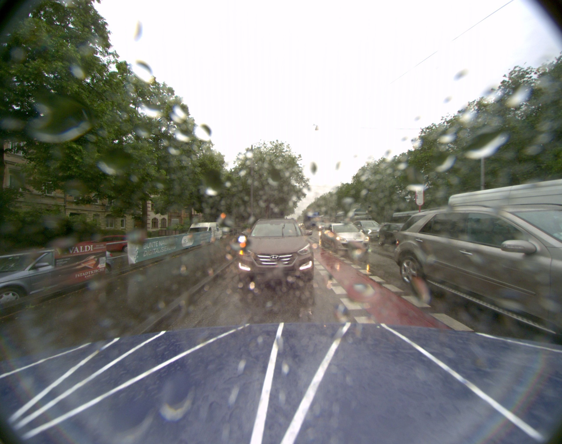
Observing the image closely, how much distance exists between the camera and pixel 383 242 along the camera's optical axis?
38.8 ft

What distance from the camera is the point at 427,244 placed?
3.99m

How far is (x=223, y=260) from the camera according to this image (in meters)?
8.35

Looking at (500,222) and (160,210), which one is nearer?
(500,222)

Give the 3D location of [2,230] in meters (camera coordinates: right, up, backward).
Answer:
(-12.06, -0.25, -8.52)

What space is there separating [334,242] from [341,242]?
36 centimetres

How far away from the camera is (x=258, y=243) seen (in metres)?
5.44

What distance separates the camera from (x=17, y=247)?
14.2 metres

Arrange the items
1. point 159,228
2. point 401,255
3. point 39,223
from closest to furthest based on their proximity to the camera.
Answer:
point 401,255
point 39,223
point 159,228

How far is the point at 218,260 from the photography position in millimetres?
8213

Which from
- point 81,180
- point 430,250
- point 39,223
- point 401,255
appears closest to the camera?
point 430,250

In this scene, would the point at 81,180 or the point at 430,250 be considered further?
the point at 81,180

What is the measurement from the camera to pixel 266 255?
14.3 ft

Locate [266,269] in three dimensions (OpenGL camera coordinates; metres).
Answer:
(-0.36, -1.02, -4.49)

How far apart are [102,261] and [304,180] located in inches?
1622

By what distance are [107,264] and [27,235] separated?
57.5 ft

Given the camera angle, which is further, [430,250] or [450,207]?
[450,207]

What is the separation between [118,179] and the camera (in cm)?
1036

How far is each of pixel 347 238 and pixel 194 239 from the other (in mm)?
7940

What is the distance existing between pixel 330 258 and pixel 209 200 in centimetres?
2450

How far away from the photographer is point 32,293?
513 centimetres

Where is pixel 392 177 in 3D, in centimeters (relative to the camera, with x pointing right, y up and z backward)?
(3047, 1293, -5418)

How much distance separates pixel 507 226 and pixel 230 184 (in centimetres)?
3318
